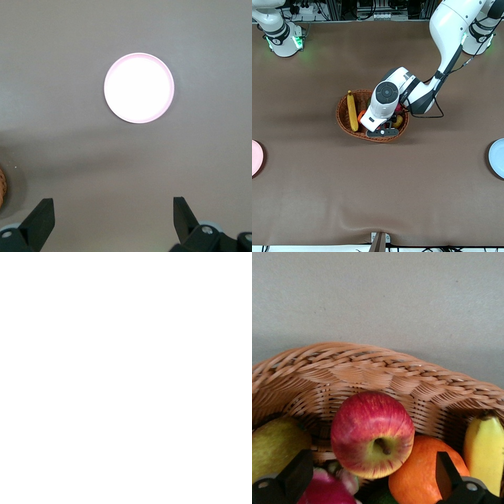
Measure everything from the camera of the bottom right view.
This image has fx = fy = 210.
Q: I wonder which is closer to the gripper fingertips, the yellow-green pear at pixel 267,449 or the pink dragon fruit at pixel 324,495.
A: the pink dragon fruit
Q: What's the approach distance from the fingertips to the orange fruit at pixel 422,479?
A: about 0.9 cm
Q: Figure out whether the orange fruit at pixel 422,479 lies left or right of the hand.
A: right
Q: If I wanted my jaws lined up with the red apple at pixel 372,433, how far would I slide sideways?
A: left: 0.1 cm
